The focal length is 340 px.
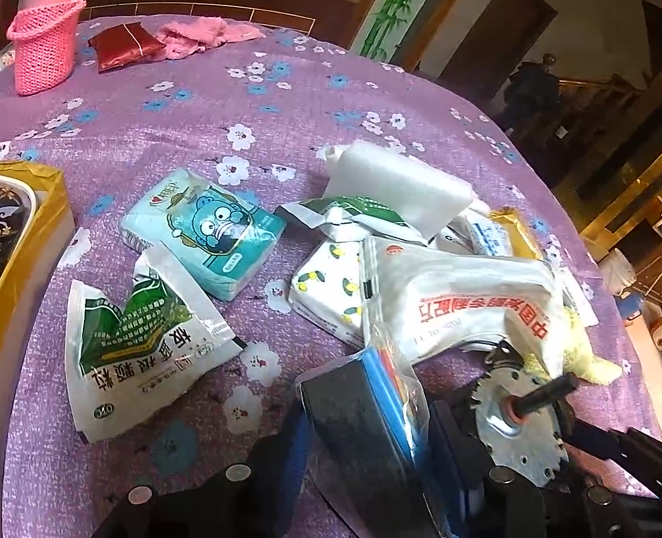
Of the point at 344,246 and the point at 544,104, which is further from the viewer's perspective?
the point at 544,104

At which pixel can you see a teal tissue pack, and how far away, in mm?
(205,231), 163 mm

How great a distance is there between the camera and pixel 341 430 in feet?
0.32

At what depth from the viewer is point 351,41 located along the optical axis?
98.5 cm

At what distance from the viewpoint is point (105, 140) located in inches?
7.95

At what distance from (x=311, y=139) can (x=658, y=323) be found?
12.549 feet

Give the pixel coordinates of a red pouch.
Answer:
(125, 43)

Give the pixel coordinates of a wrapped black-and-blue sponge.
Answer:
(368, 453)

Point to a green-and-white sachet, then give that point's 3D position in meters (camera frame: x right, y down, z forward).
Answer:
[139,342], at (-0.077, 0.026, 0.117)

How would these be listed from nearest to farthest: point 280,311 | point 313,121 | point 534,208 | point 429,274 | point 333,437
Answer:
point 333,437 → point 429,274 → point 280,311 → point 313,121 → point 534,208

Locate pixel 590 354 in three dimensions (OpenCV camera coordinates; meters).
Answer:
(0.193, 0.057, 0.193)

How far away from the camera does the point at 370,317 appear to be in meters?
0.15

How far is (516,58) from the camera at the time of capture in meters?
3.35

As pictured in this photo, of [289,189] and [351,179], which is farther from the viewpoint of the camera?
[289,189]

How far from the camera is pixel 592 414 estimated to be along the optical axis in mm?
198

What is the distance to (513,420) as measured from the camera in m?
0.11

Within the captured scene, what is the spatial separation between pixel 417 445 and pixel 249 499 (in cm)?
5.4

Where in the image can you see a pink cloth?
(202,32)

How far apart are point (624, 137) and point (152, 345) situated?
2341mm

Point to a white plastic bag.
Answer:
[456,303]

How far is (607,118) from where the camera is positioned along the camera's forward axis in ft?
7.26

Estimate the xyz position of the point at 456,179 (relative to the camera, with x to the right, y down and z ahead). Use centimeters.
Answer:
(7.2, -5.4, 18.6)

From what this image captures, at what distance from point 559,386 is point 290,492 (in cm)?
9.4
